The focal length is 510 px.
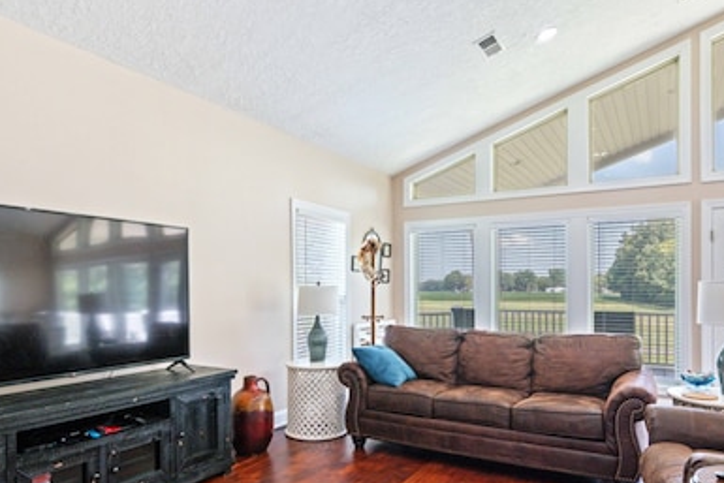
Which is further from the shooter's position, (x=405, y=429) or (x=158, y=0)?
(x=405, y=429)

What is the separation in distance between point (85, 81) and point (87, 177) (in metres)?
0.59

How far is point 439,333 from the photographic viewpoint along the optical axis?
14.9 ft

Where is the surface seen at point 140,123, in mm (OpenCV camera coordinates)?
(-1517, -788, 3693)

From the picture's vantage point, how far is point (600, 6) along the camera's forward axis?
423 cm

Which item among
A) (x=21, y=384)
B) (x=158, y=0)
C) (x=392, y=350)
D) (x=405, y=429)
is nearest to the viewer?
(x=21, y=384)

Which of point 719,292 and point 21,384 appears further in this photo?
point 719,292

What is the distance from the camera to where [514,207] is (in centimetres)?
574

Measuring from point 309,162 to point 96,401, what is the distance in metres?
3.14

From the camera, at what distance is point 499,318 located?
5784 mm

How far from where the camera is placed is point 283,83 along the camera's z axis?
4204mm

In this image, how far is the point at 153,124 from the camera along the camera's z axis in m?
3.78

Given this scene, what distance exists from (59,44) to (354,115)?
7.84ft

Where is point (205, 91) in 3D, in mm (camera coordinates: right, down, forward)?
(-1170, -1106, 4075)

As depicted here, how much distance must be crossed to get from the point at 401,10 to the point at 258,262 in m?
2.27

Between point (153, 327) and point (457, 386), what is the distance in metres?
2.38

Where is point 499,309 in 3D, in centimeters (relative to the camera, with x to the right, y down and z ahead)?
(158, 80, 579)

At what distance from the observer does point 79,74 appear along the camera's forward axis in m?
3.37

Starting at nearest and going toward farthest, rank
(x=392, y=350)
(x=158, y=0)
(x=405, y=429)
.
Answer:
(x=158, y=0) < (x=405, y=429) < (x=392, y=350)

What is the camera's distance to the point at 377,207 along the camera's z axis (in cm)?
626

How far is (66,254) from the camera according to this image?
2902 mm

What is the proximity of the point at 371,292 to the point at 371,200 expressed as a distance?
1163mm

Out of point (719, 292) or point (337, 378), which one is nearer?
point (719, 292)
